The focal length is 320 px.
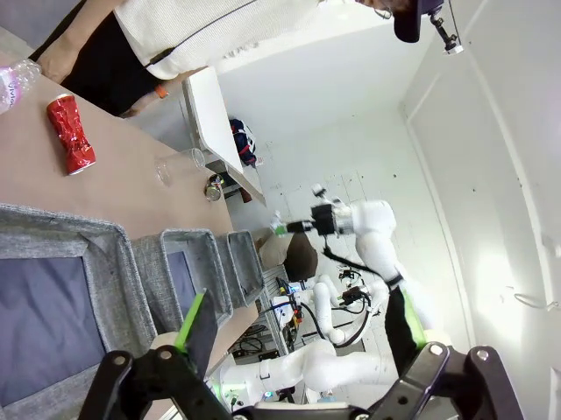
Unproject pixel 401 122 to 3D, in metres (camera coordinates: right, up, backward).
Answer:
(1.443, 1.143, -3.603)

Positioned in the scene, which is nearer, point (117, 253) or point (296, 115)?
point (117, 253)

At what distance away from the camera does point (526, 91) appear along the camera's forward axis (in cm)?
141.3

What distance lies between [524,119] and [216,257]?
199.4 cm

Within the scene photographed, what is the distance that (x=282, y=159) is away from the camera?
3.75 m

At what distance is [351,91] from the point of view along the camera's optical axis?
116.99 inches

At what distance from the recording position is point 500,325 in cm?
243.6

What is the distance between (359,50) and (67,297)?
101.68 inches

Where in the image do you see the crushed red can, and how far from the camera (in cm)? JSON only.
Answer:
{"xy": [70, 135], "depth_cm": 39.5}

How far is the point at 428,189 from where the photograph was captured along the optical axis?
3524 mm

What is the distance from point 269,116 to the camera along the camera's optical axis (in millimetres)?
3088

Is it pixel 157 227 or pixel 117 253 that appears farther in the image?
pixel 157 227

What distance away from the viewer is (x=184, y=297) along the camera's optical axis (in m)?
0.68

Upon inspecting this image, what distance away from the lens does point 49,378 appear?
26.3 centimetres

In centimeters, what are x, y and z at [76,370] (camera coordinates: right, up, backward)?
(-26.5, -20.0, -31.1)

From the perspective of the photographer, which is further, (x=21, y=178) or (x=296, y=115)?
(x=296, y=115)

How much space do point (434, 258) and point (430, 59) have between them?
7.332 feet

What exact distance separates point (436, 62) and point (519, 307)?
2237mm
